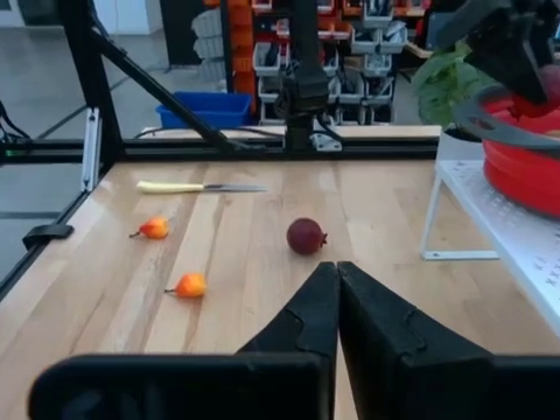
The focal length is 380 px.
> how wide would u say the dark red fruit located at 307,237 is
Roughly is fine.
5 cm
